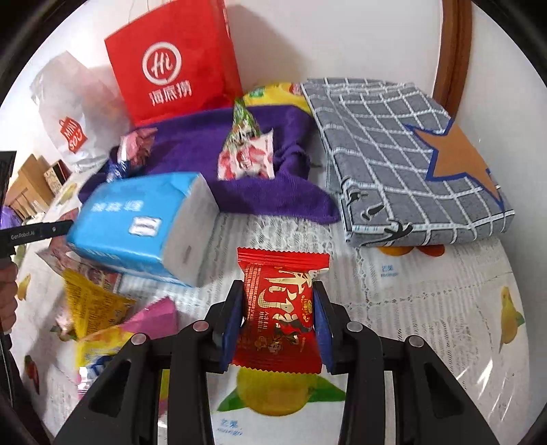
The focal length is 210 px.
* **range to pixel (287,333):** 10 cm
* **Distance (pixel (314,100), pixel (351,182)):** 16 cm
* **farther one between pixel (443,134) and pixel (318,241):** pixel (443,134)
* **pixel (264,366)-pixel (314,100) closer to camera:** pixel (264,366)
